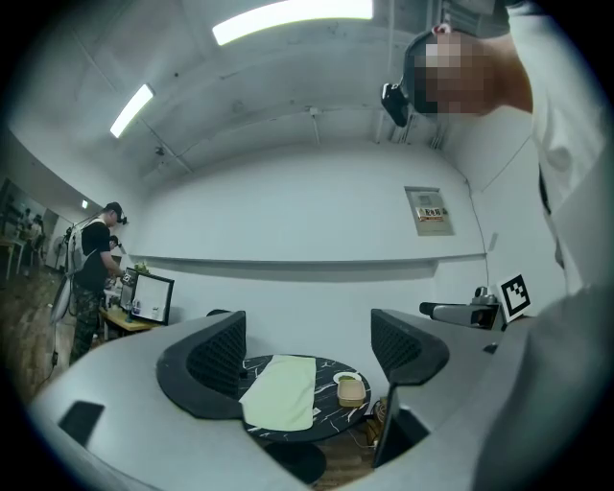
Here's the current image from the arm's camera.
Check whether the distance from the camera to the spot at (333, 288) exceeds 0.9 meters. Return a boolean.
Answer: true
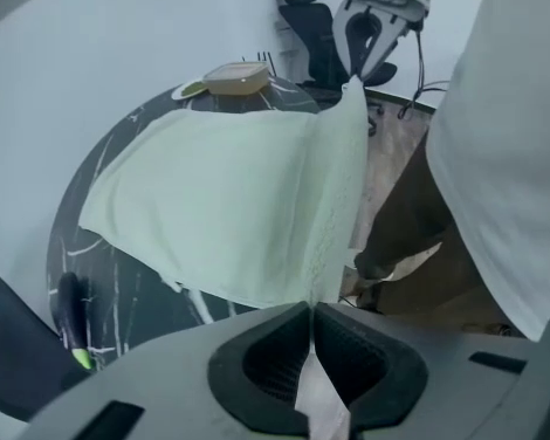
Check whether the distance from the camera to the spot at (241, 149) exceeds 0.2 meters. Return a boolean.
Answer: true
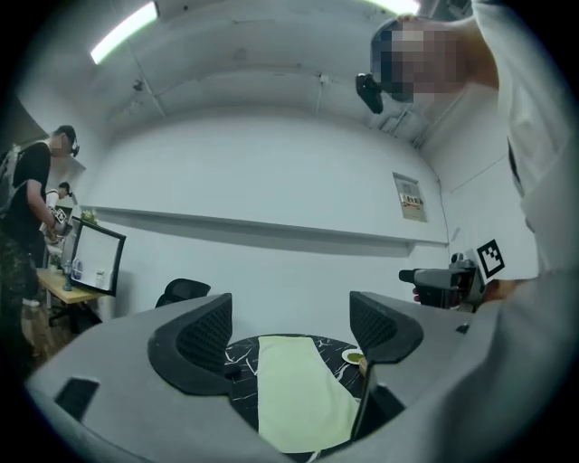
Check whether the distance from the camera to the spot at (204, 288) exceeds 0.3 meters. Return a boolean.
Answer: true
